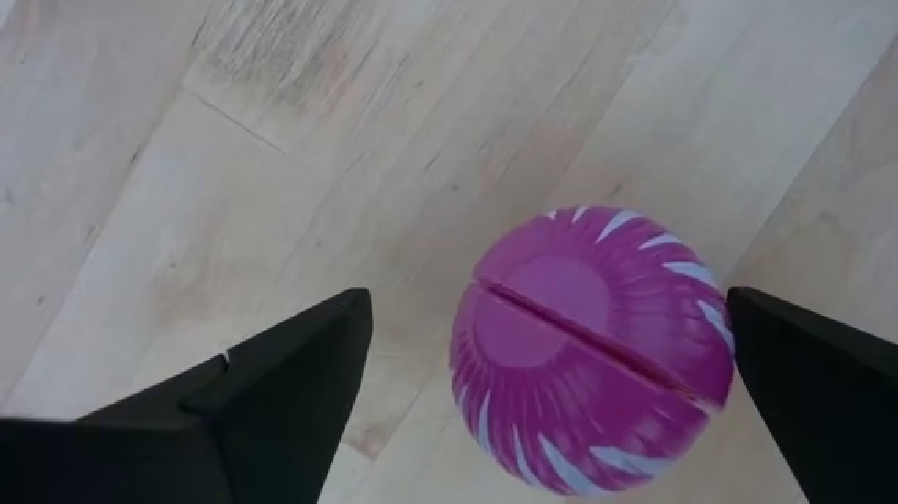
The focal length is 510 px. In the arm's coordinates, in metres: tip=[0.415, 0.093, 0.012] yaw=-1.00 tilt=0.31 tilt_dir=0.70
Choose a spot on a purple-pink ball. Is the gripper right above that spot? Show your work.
Purple-pink ball: pixel (591, 346)
Going straight down, the gripper lands at: (553, 314)
Error right in the image ≈ 0.006 m
Error up in the image ≈ 0.000 m
Image right, in the arm's axes = (cos(yaw), sin(yaw)) = (cos(-1.00), sin(-1.00)) = (0.540, -0.841)
Image up, in the arm's axes = (-sin(yaw), cos(yaw)) = (0.841, 0.540)
Move = error right × image right + error up × image up = 0.006 × (0.540, -0.841) + 0.000 × (0.841, 0.540) = (0.003, -0.005) m
Target = tip + move = (0.415, 0.093) + (0.003, -0.005) = (0.418, 0.088) m
Distance to move = √(0.003² + (-0.005)²) = 0.006 m
Lined up (within 0.02 m)? 0.006 < 0.02, so yes
